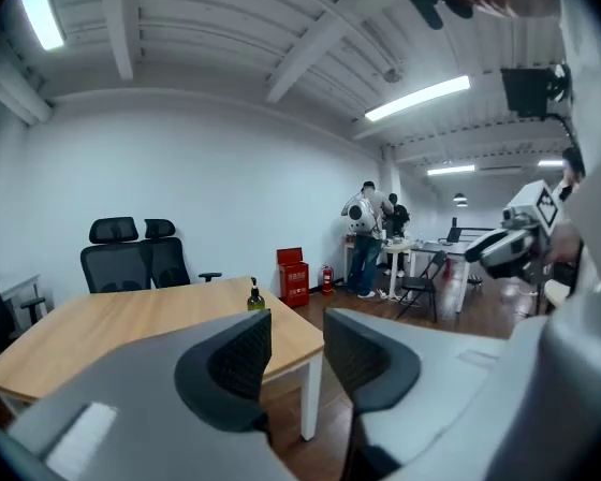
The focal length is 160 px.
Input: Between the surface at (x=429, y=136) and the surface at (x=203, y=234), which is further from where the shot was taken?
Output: surface at (x=429, y=136)
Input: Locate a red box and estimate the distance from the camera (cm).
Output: (x=292, y=274), 166cm
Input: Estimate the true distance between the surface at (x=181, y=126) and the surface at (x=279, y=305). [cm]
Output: 158
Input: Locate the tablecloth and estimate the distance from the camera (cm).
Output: No tablecloth visible.
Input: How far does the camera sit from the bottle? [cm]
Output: 45
